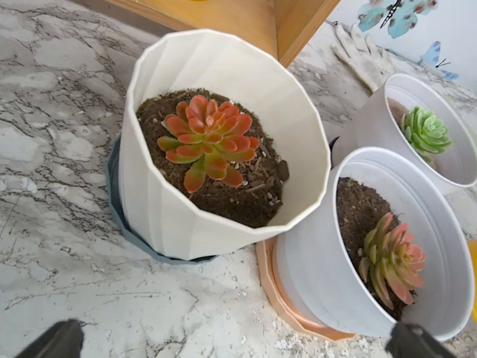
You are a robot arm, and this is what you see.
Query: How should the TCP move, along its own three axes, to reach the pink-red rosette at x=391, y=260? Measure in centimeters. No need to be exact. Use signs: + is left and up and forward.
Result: (-11, -9, +12)
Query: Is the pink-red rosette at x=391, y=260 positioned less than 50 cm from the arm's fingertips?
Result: yes
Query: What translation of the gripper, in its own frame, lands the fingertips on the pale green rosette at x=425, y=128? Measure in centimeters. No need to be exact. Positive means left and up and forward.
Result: (-20, -5, +25)
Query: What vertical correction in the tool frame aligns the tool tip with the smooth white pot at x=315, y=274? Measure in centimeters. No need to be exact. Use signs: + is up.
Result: -9
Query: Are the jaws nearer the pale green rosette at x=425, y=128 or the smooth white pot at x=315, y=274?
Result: smooth white pot
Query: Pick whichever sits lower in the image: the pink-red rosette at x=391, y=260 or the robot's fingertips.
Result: the robot's fingertips
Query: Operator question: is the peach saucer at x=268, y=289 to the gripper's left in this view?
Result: no
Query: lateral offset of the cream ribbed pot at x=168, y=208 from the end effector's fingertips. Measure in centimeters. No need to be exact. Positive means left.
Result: +3
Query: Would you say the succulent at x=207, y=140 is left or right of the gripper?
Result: left
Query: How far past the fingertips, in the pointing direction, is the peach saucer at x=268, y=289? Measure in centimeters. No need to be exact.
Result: 14
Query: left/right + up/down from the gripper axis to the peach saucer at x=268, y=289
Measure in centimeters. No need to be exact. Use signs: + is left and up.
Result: (-3, -14)
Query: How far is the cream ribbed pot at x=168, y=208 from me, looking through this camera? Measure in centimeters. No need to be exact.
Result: 17
